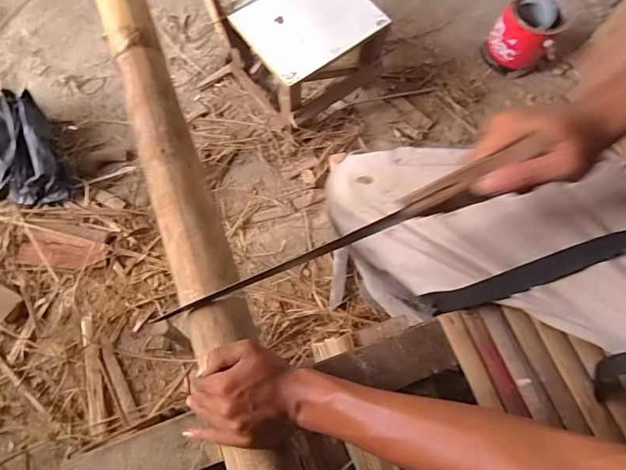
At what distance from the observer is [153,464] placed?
1.485 ft

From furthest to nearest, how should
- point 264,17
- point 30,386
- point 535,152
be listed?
point 264,17 > point 30,386 > point 535,152

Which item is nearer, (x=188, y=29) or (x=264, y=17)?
(x=264, y=17)

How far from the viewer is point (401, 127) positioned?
1202 mm

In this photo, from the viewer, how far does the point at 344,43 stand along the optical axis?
3.371 ft

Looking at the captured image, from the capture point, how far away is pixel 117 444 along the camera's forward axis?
45.4 centimetres

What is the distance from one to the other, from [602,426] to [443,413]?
260 mm

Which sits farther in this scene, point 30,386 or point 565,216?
point 30,386

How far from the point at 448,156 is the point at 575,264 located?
0.183 meters

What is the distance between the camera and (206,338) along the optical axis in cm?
46.1

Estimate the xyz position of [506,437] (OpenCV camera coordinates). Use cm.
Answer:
(13.4, 14.3, 33.4)

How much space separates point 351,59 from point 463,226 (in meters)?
0.817

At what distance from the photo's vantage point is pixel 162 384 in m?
0.901

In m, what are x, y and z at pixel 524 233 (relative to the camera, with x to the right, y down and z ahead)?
(0.214, -0.002, 0.491)

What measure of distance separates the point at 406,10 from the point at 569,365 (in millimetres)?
1140

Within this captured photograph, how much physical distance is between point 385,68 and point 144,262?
2.729ft

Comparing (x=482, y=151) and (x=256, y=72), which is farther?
(x=256, y=72)

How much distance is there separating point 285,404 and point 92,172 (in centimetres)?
85.6

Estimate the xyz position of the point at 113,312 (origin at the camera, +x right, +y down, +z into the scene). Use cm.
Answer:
(-44.0, 16.9, 91.9)

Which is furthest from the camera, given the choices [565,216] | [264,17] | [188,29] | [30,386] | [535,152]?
[188,29]

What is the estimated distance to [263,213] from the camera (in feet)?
3.563

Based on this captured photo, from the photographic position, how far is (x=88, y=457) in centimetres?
44.8

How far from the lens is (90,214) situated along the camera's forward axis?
100.1 centimetres
